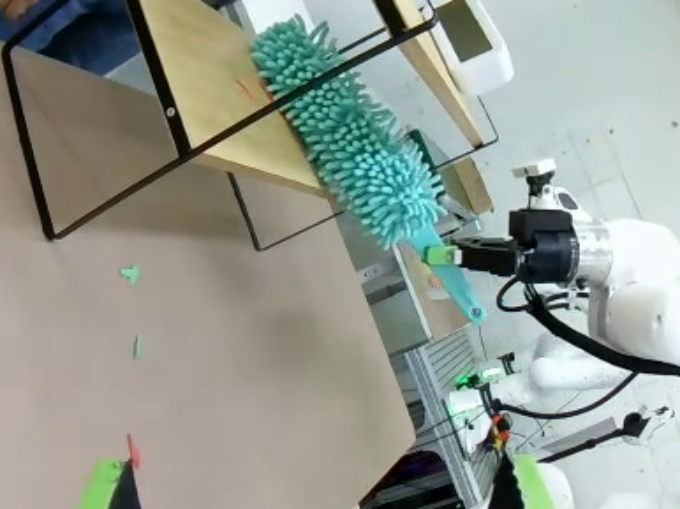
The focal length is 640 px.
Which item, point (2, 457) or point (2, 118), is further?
point (2, 118)

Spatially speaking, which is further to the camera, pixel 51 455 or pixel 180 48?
pixel 180 48

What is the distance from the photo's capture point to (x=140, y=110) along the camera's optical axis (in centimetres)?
73.8

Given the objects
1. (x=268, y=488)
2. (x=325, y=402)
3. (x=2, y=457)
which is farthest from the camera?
(x=325, y=402)

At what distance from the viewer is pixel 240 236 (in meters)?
0.846

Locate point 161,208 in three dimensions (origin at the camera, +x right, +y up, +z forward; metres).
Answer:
(-0.199, 0.052, 0.693)

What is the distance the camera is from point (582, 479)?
3400mm

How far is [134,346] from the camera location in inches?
21.96

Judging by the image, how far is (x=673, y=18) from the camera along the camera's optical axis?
3.180 metres

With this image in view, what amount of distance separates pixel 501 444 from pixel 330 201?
1447mm

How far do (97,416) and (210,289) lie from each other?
265mm

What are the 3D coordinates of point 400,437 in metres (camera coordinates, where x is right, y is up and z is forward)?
(0.113, -0.327, 1.112)

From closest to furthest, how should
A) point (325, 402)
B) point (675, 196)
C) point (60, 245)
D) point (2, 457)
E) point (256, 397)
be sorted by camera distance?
1. point (2, 457)
2. point (60, 245)
3. point (256, 397)
4. point (325, 402)
5. point (675, 196)

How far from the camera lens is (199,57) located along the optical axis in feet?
1.780

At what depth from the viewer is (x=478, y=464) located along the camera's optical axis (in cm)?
215.2

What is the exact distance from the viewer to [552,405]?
87.81 inches

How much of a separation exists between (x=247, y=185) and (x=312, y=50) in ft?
0.968

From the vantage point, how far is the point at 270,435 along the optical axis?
70.9cm

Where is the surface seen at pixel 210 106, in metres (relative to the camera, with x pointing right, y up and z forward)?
(-0.106, 0.124, 0.514)

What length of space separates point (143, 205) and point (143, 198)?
0.011 meters

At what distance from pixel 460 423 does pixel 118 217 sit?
1696mm

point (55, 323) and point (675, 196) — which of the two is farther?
point (675, 196)

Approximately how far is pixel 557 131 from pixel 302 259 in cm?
289.8
